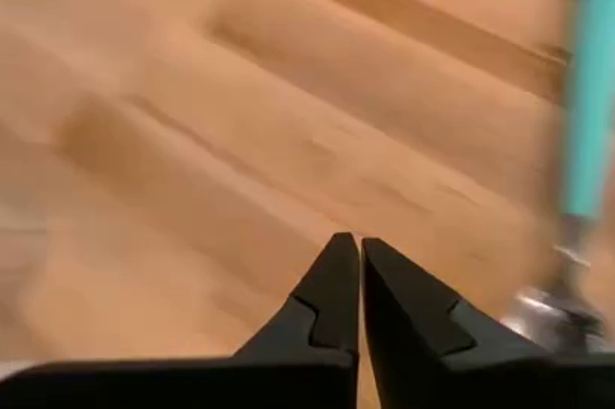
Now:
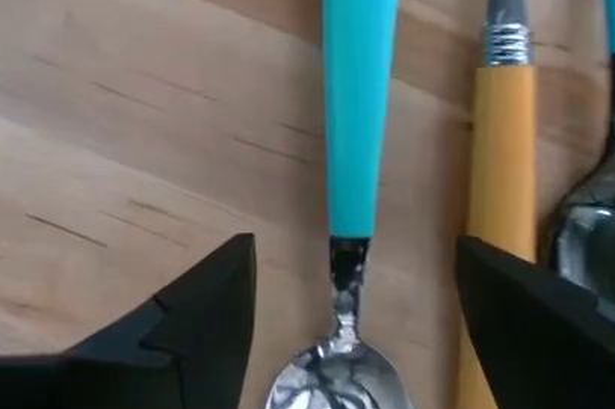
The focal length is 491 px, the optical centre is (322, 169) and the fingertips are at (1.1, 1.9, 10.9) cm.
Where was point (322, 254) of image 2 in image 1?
[552, 230]
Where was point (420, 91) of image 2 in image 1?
out of view
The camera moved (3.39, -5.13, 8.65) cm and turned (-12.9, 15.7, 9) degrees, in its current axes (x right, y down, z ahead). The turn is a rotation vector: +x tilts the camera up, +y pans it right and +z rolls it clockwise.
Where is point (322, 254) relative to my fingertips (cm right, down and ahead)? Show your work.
In image 1: (552, 230)
Lens distortion: small
With the camera's turn undone = (552, 230) rotated by (12.9, -15.7, -9) degrees = (402, 94)
Shift in y = 94 - 254 = -160 px
Pixels from centre = 94 - 169 = -75 px
Depth = (focal length · move down - pixels from centre · move ahead) / shift = (491 · (-5.13) - (-75) · 8.65) / (-160) = (-2518.83 - (-648.75)) / (-160) = -1870.08 / (-160) = 11.7 cm
Right of the camera = (x - centre x) · depth / focal length = (322 - 322) · 11.7 / 491 = 0.0 cm
Down from the camera = (y - centre y) · depth / focal length = (254 - 169) · 11.7 / 491 = 2.0 cm
Offset = (right, down, depth) - fingertips = (0.0, 2.0, 11.7) - (1.1, 1.9, 10.9) = (-1.1, 0.1, 0.8) cm
Between the fingers? maybe
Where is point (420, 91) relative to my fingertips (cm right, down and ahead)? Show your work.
In image 1: out of view, so can't triangulate
Depth by eye ≈ 11.5 cm
Right of the camera = (x - centre x) · depth / focal length = (420 - 322) · 11.5 / 491 = 2.3 cm
Down from the camera = (y - centre y) · depth / focal length = (91 - 169) · 11.5 / 491 = -1.8 cm
Offset = (right, down, depth) - fingertips = (2.3, -1.8, 11.5) - (1.1, 1.9, 10.9) = (1.2, -3.7, 0.6) cm
Between the fingers? no
